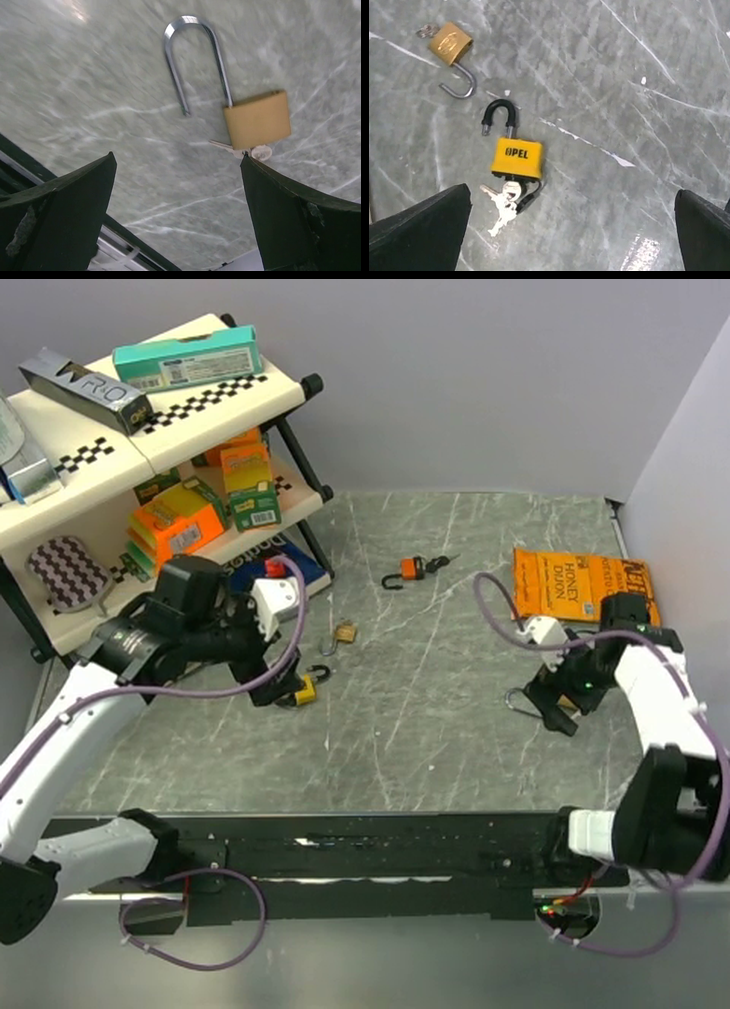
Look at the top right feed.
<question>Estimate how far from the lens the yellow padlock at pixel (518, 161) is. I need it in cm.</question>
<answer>35.1 centimetres.</answer>
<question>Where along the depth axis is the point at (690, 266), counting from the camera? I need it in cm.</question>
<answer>12.1 centimetres.</answer>
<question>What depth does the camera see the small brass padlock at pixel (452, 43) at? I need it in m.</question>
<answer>0.387 metres.</answer>
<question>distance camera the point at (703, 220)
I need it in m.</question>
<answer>0.108 metres.</answer>
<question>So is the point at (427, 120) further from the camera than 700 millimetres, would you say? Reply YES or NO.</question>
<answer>NO.</answer>
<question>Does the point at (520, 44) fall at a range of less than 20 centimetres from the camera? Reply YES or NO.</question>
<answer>NO.</answer>
